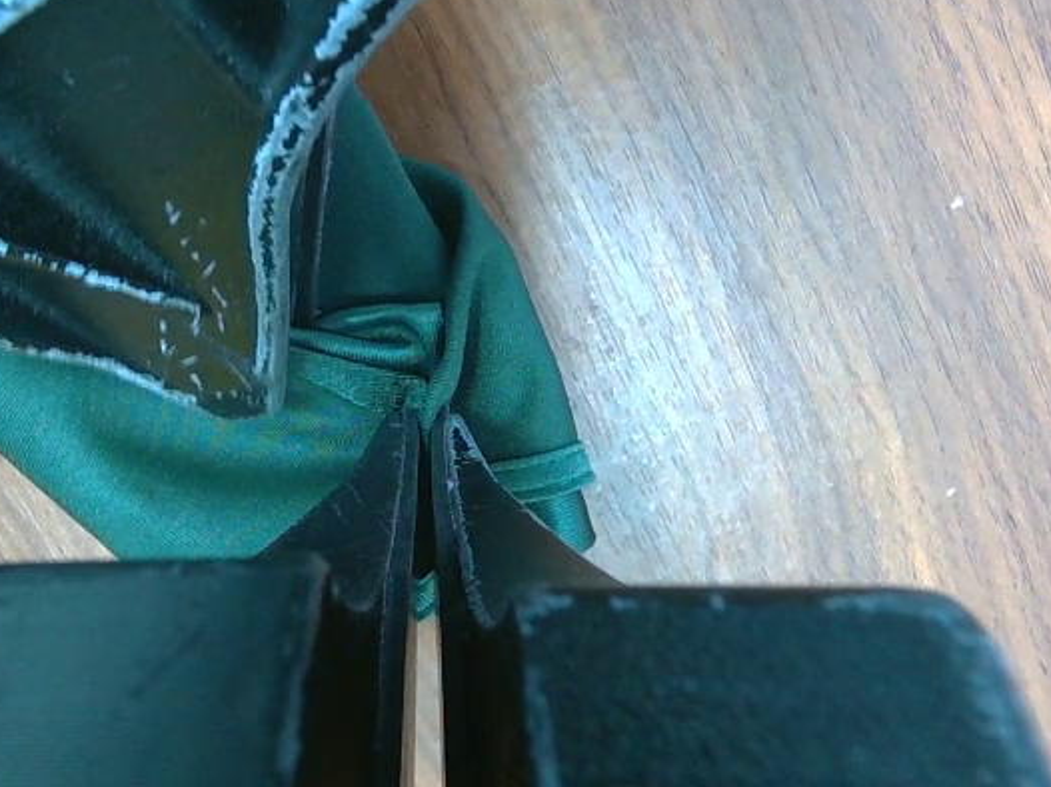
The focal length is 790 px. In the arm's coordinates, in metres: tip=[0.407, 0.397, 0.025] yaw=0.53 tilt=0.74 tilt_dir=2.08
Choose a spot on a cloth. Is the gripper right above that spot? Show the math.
Cloth: pixel (428, 324)
Where the gripper would land: (426, 419)
Gap right in the picture ≈ 0.000 m
Gap up in the picture ≈ 0.021 m
Picture right, in the arm's axes = (cos(yaw), sin(yaw)) = (cos(0.53), sin(0.53)) = (0.863, 0.506)
Picture up, in the arm's axes = (-sin(yaw), cos(yaw)) = (-0.506, 0.863)
Move = gap right × picture right + gap up × picture up = 0.000 × (0.863, 0.506) + 0.021 × (-0.506, 0.863) = (-0.011, 0.018) m
Target = tip + move = (0.407, 0.397) + (-0.011, 0.018) = (0.396, 0.415) m
Distance to move = √((-0.011)² + 0.018²) = 0.021 m
Lined up (within 0.02 m)? 0.021 ≥ 0.02, so no
